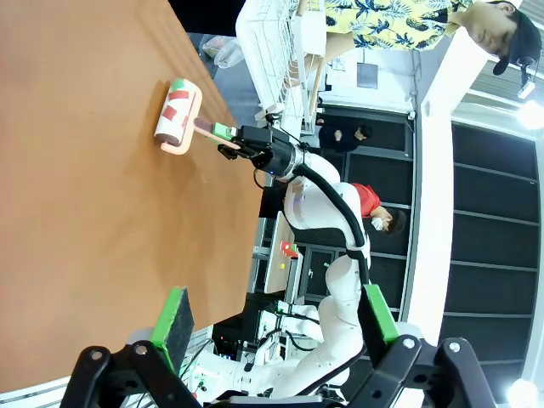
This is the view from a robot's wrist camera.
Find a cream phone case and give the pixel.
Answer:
not found
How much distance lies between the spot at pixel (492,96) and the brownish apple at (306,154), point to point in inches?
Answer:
not in this picture
